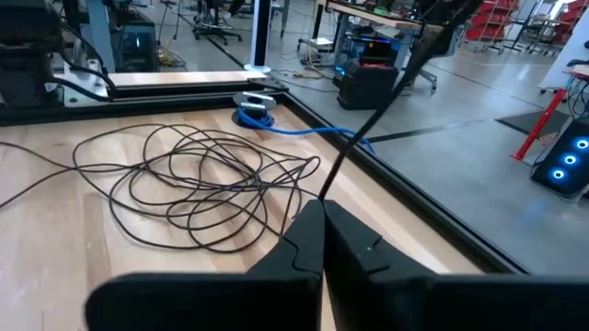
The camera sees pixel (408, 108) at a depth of 2.99 m.
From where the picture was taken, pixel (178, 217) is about 0.28 m away.
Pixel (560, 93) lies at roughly 2.22 m from the camera.
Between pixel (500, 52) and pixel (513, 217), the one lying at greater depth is pixel (500, 52).
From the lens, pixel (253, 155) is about 0.39 m away.
